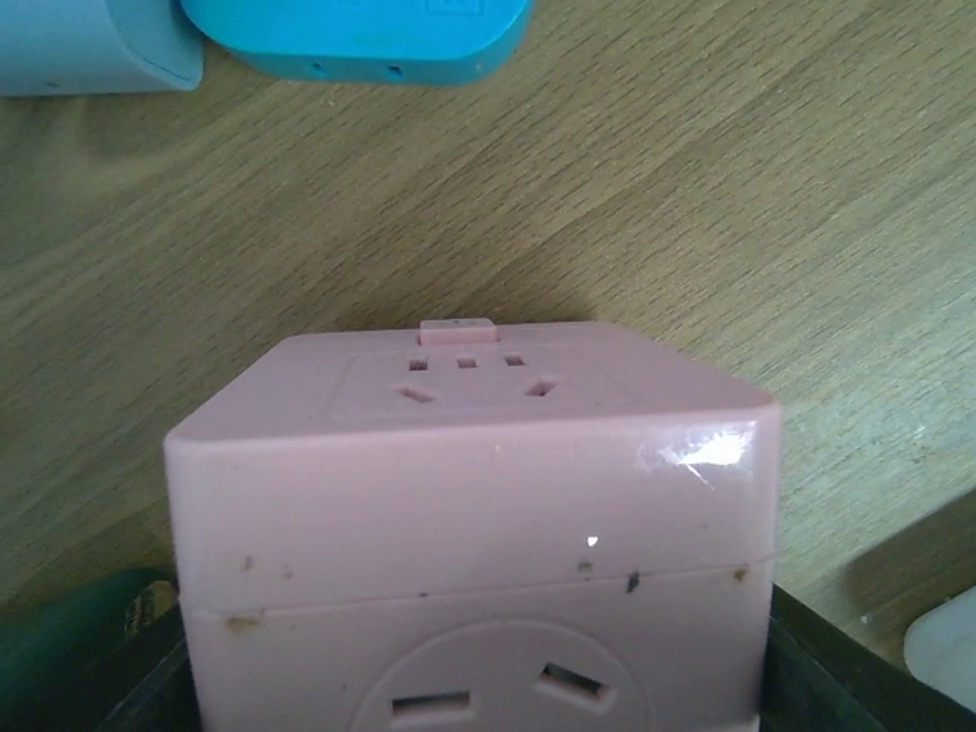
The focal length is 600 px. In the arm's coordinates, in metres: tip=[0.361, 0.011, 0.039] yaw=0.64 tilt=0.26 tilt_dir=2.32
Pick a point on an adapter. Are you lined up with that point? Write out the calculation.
Adapter: at (452, 525)
Spot straight below the gripper: (494, 515)
Offset right in the image ~ -0.002 m
Offset up in the image ~ 0.028 m
Image right, in the arm's axes = (cos(yaw), sin(yaw)) = (cos(0.64), sin(0.64)) = (0.802, 0.597)
Image up, in the arm's axes = (-sin(yaw), cos(yaw)) = (-0.597, 0.802)
Move = offset right * image right + offset up * image up = -0.002 * (0.802, 0.597) + 0.028 * (-0.597, 0.802) = (-0.018, 0.021) m
Target = tip + move = (0.361, 0.011) + (-0.018, 0.021) = (0.343, 0.032) m
Distance to move = sqrt((-0.018)**2 + 0.021**2) = 0.028 m
Lined up (within 0.02 m)? 0.028 >= 0.02, so no
